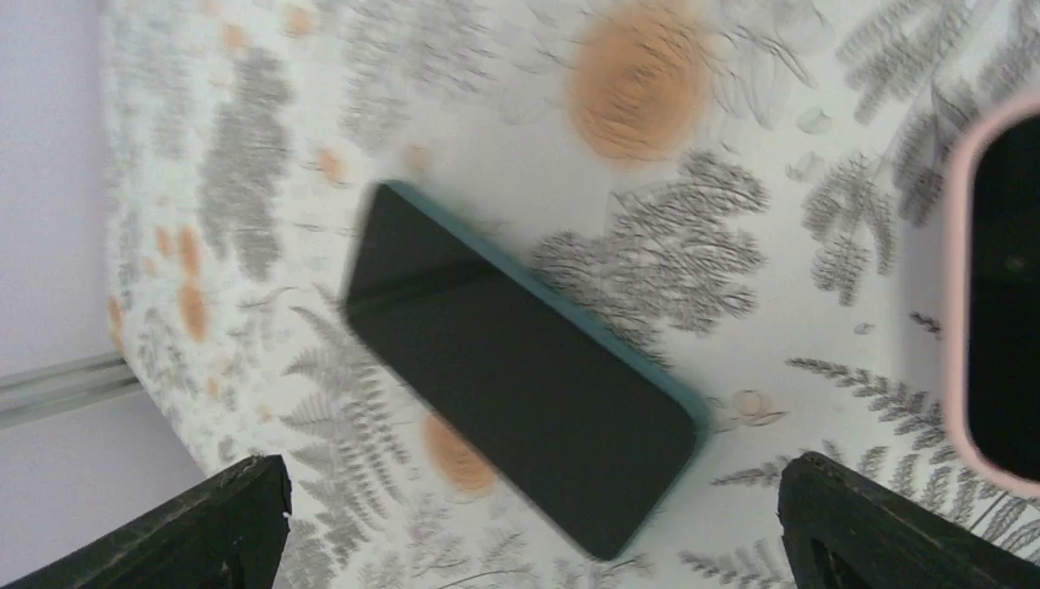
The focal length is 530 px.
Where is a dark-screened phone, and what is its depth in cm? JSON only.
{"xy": [521, 373], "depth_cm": 17.7}
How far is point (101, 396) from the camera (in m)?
0.47
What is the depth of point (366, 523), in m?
0.27
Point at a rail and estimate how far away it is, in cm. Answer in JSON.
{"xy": [61, 379], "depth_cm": 46.1}
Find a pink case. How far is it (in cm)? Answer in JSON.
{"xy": [992, 295], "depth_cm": 9.9}
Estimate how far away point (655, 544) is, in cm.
16.5
